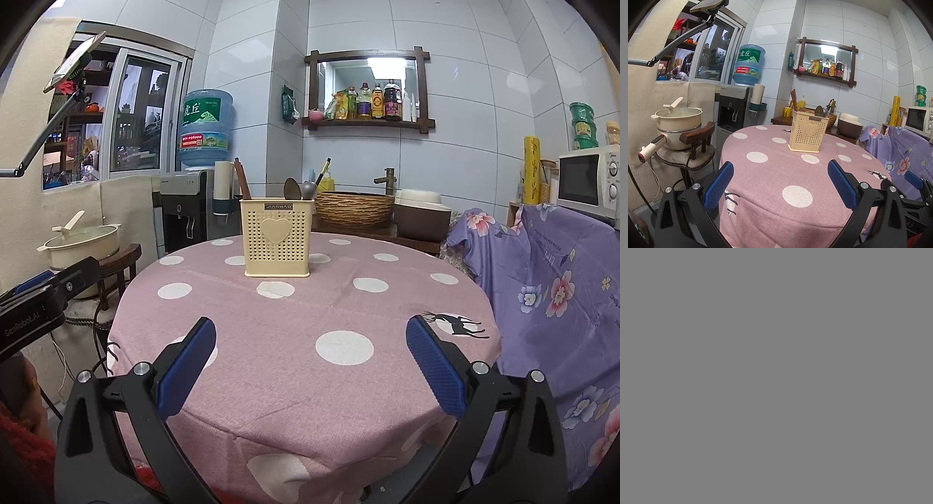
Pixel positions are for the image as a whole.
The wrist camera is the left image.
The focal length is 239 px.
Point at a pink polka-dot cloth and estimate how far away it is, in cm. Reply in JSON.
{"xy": [310, 310], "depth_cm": 35.9}
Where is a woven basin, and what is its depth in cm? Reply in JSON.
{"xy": [355, 208], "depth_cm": 94.5}
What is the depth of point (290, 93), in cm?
110.2
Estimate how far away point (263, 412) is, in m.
0.174
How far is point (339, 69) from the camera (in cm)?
116.6
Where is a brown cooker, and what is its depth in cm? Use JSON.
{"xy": [420, 215], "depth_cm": 79.0}
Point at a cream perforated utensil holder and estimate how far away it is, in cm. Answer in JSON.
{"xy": [277, 242], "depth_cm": 46.0}
